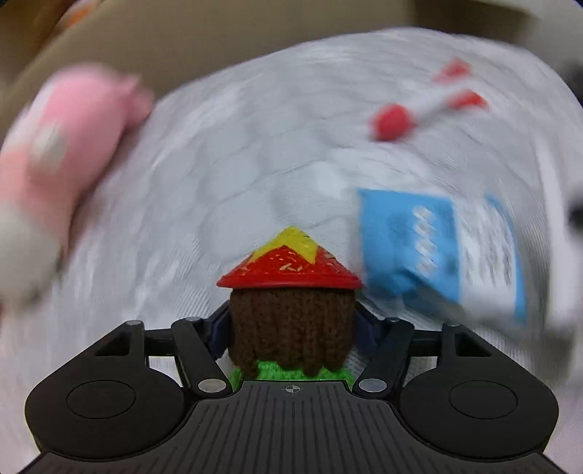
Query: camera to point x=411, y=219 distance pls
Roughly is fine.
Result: 0.17 meters
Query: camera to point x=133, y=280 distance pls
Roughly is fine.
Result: 0.24 meters
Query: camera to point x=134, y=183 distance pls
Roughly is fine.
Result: 0.35 meters
